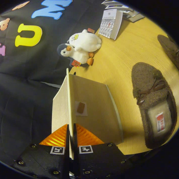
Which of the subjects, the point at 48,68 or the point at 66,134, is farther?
the point at 48,68

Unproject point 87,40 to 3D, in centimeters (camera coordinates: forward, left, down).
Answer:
(37.1, -0.7, -30.7)

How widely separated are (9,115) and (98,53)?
3.497 ft

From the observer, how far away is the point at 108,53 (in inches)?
14.35

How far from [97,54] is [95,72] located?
13.0cm

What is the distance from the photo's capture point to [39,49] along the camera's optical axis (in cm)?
62.8

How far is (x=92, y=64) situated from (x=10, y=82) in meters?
1.05

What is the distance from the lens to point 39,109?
808 mm

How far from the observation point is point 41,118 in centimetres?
76.9

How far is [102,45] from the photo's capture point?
40.5 centimetres

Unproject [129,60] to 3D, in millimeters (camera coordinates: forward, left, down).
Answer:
(265, -157, -122)

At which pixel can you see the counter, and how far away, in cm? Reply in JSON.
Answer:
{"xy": [121, 64], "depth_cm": 29.6}

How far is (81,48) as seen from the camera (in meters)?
0.41

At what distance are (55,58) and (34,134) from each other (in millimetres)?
995

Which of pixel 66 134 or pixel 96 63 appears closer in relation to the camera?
pixel 66 134

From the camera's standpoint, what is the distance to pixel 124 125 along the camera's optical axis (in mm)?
237

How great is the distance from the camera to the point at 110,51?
35.5cm

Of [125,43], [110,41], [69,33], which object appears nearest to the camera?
[125,43]
